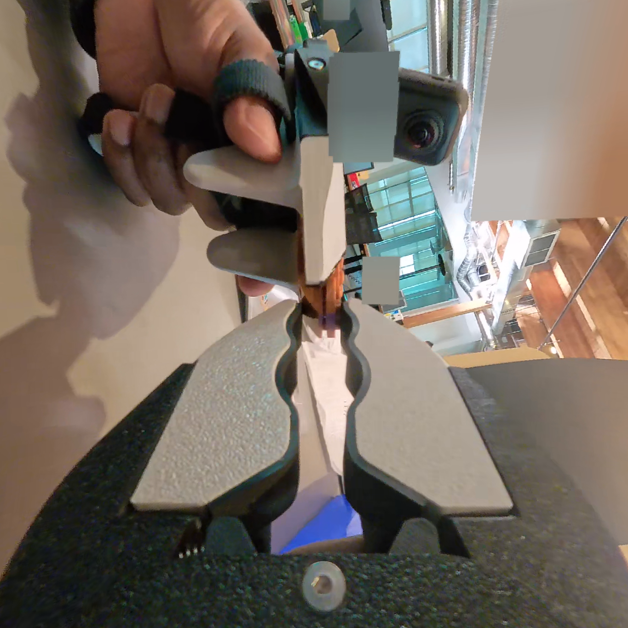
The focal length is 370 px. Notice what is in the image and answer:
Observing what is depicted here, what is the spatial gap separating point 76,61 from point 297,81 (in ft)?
0.451

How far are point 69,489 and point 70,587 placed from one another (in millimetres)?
17

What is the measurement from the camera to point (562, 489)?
6.4 cm

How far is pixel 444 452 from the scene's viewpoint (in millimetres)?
71

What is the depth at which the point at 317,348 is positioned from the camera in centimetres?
51.2

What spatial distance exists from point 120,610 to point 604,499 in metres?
0.694

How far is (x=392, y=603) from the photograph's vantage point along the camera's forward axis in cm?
4.6

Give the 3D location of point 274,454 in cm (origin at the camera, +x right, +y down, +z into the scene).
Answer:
(-0.7, 2.7, 7.1)

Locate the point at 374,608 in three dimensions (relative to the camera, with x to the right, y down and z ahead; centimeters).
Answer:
(0.8, 3.8, 4.6)

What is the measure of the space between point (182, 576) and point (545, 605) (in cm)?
4.9

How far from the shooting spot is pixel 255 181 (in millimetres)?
140

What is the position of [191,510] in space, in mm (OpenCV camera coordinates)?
(-21, 33, 62)

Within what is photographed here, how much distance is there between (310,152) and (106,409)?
137 millimetres

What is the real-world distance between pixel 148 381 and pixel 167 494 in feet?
0.466

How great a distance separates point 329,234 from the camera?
132 mm

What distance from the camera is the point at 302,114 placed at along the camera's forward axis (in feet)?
0.482

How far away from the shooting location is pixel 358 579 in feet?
0.160

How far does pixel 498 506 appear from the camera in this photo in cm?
6.2
